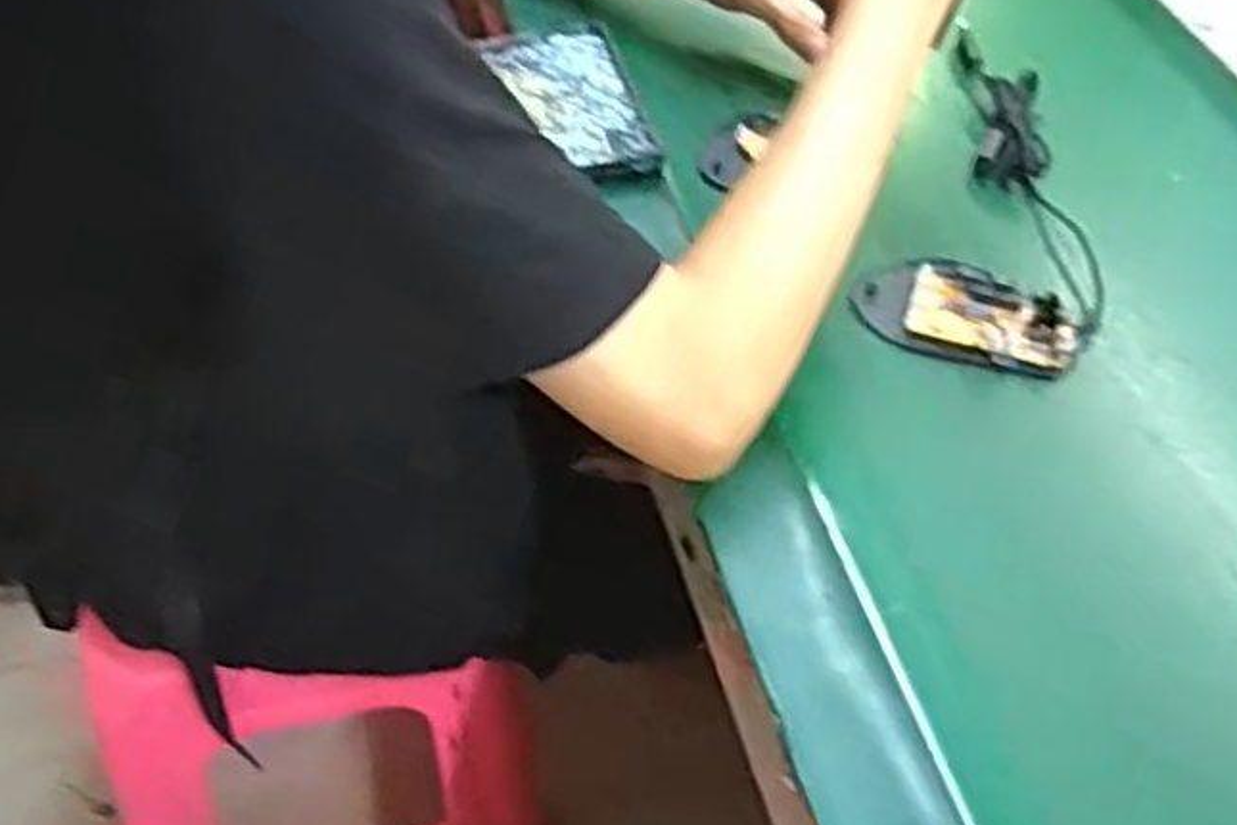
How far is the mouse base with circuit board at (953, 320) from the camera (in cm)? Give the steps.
Opposite edges: (855, 289), (1083, 345)
Physical size: about 11.9 cm
Size in the image = sqrt((1083 - 855)^2 + (345 - 289)^2) = 235 px
Focal length: about 1190 px
Depth = focal length * physical size / size in the image = 1190 * 11.9 / 235 = 60.3 cm
